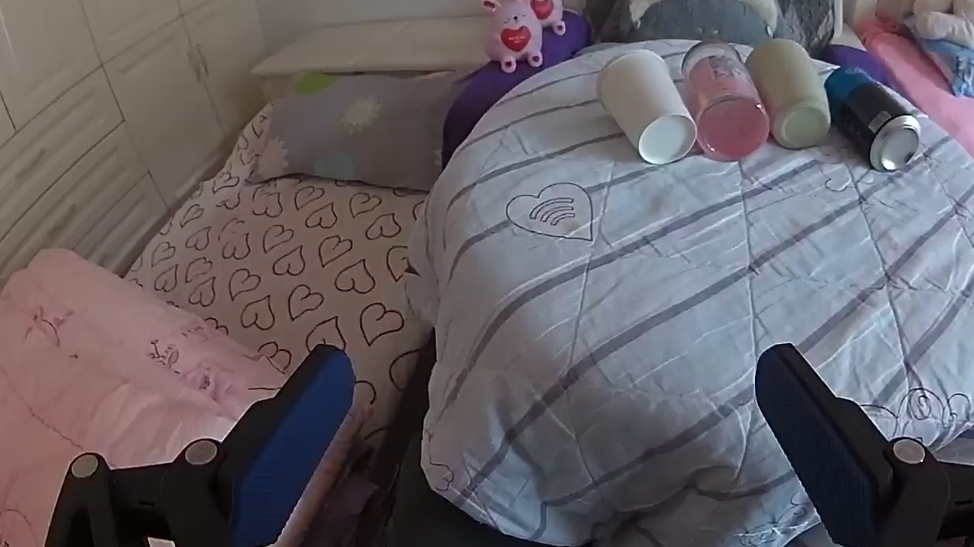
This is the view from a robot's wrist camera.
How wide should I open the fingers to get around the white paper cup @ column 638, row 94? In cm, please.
Close to 6.0cm.
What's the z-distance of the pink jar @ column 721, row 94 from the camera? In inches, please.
Around 15.1in.
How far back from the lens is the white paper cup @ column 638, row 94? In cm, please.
About 39.7cm.
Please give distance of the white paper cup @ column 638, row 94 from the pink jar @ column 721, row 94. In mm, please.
Just about 71mm.
